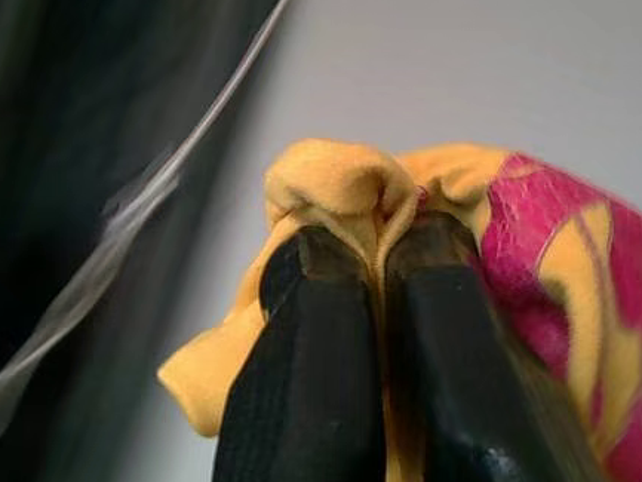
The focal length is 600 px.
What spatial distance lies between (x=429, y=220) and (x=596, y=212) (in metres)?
0.022

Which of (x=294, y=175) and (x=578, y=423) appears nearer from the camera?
(x=578, y=423)

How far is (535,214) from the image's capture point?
77 millimetres

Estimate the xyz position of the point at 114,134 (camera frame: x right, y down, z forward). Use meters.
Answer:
(-0.296, -0.154, 0.859)

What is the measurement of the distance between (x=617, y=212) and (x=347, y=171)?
0.120 ft

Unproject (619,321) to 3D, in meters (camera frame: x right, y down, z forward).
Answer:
(0.036, 0.010, 0.072)

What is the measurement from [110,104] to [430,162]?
2.795 feet

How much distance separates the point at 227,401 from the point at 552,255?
1.68 inches

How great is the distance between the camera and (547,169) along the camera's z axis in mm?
85

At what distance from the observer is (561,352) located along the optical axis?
7.3 cm

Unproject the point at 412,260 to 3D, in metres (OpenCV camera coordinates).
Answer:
(0.012, 0.002, 0.076)

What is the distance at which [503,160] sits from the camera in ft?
0.283

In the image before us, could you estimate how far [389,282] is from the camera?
7.9 centimetres

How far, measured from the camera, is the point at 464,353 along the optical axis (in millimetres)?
63

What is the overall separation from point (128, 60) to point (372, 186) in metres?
0.860

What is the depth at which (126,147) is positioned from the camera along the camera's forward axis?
2.813 feet

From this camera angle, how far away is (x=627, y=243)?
76 mm

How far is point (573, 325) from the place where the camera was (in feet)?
0.233
